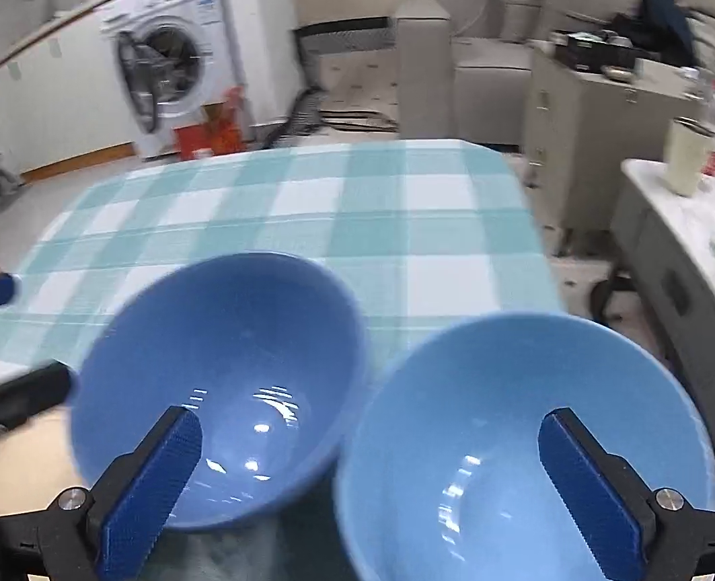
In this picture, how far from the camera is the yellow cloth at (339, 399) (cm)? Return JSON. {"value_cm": null}
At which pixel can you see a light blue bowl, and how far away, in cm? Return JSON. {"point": [486, 471], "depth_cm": 20.0}
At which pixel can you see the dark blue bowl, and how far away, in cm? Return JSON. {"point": [231, 370], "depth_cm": 25.7}
